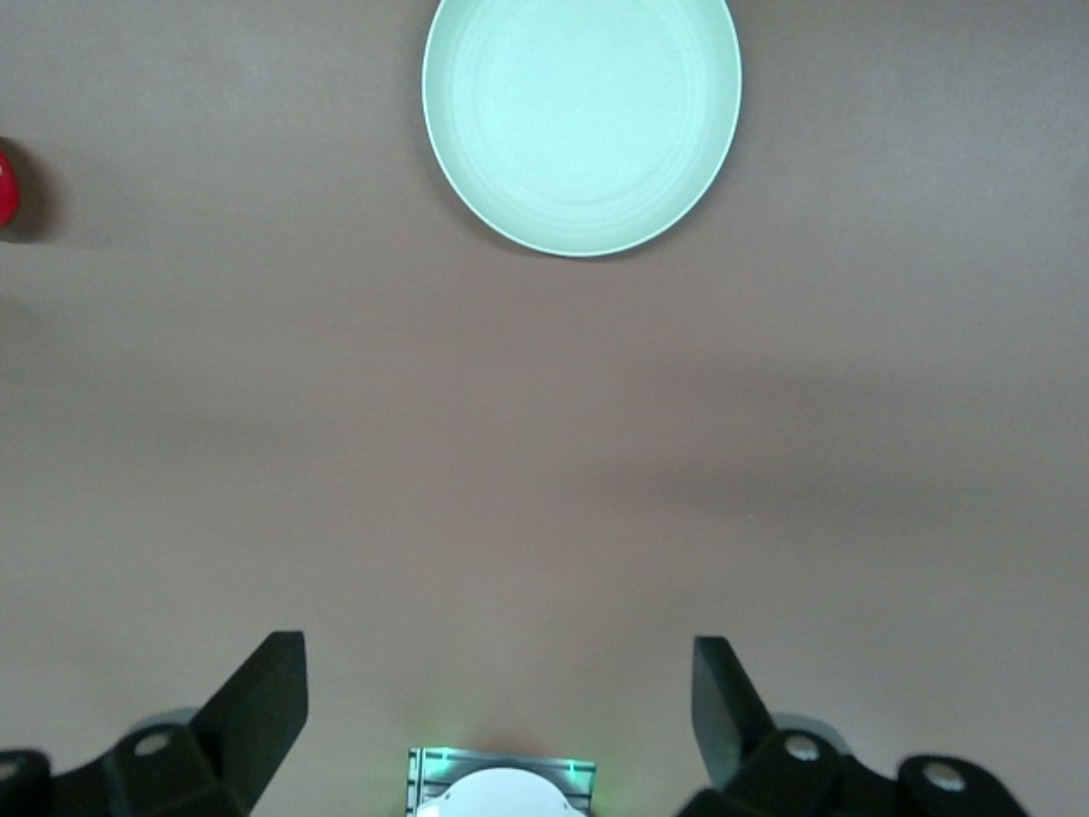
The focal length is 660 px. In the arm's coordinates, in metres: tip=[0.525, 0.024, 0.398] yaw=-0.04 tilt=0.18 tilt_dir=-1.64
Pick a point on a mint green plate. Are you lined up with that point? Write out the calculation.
Mint green plate: at (581, 114)
Going straight down, the gripper lands at: (532, 345)
Error right in the picture ≈ 0.039 m
Error up in the picture ≈ 0.174 m
Picture right, in the arm's axes = (cos(yaw), sin(yaw)) = (cos(-0.04), sin(-0.04)) = (0.999, -0.040)
Picture up, in the arm's axes = (-sin(yaw), cos(yaw)) = (0.040, 0.999)
Move = error right × picture right + error up × picture up = 0.039 × (0.999, -0.040) + 0.174 × (0.040, 0.999) = (0.046, 0.172) m
Target = tip + move = (0.525, 0.024) + (0.046, 0.172) = (0.571, 0.196) m
Length of the move = √(0.046² + 0.172²) = 0.178 m
Lined up (within 0.02 m)? 0.178 ≥ 0.02, so no
